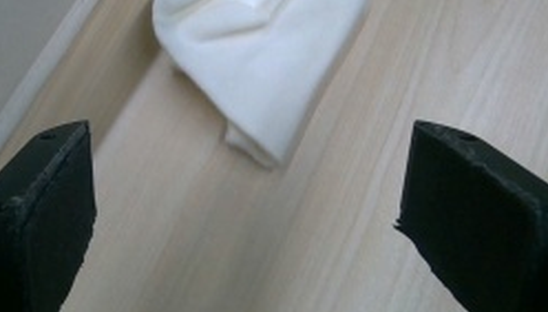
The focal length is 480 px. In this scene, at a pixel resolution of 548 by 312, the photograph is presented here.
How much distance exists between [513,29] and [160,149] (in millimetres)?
165

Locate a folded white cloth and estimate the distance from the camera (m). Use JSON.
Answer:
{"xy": [259, 29], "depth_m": 0.196}

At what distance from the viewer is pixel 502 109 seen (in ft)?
0.708

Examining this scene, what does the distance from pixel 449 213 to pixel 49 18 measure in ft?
0.536

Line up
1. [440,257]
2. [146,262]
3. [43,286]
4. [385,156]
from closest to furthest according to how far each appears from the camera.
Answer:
[43,286] → [440,257] → [146,262] → [385,156]

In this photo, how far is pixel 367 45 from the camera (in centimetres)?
21.6

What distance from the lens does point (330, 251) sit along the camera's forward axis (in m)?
0.193

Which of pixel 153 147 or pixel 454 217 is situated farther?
pixel 153 147

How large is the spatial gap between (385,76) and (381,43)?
16mm

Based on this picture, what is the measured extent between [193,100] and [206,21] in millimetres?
34

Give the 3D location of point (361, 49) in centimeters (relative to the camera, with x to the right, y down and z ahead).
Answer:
(3.8, -4.7, 21.5)

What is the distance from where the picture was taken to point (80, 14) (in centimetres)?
19.7

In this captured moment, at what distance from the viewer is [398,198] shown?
0.660ft

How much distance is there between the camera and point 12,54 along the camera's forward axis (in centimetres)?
16.7

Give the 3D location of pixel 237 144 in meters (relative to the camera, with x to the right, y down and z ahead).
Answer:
(-0.015, -0.005, 0.193)

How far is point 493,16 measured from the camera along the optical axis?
226 mm

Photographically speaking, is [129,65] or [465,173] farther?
[129,65]

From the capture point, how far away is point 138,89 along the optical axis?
0.198 metres
